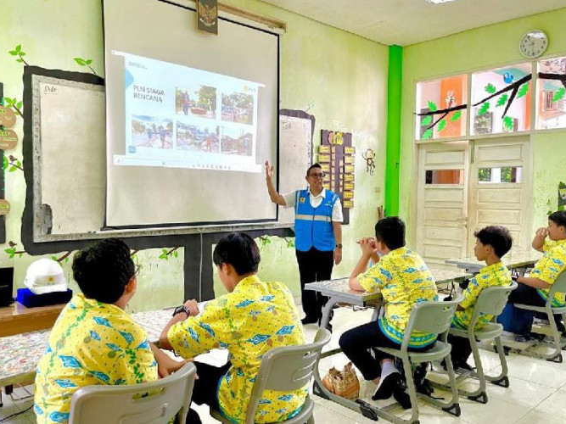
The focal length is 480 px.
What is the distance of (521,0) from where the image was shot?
518 centimetres

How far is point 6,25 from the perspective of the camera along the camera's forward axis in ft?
11.4

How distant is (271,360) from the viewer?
1608mm

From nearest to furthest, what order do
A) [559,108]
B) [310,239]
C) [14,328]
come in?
[14,328] < [310,239] < [559,108]

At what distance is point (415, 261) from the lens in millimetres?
2650

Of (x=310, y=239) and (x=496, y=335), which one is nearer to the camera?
(x=496, y=335)

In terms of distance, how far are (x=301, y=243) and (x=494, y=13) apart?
11.9 feet

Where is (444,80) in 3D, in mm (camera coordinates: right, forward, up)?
(2205, 6498, 1793)

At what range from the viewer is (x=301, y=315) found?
16.7 feet

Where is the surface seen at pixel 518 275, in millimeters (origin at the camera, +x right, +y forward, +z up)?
(2271, 4568, -609)

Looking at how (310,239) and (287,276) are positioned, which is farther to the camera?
(287,276)

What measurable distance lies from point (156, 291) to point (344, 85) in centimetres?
351

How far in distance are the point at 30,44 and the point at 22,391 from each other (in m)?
2.47

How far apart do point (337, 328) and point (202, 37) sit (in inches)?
120

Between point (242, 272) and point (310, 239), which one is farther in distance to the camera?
point (310, 239)

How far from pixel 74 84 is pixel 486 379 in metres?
3.78

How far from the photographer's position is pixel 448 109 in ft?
21.2

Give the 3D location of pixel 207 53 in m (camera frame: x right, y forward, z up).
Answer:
(-0.72, 4.54, 1.51)

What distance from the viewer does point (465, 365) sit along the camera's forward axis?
3.34 metres

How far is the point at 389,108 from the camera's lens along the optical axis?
6.77 metres

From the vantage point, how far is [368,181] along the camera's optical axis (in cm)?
655

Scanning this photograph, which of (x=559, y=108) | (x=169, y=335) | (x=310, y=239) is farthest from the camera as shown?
(x=559, y=108)

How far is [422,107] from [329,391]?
488 centimetres
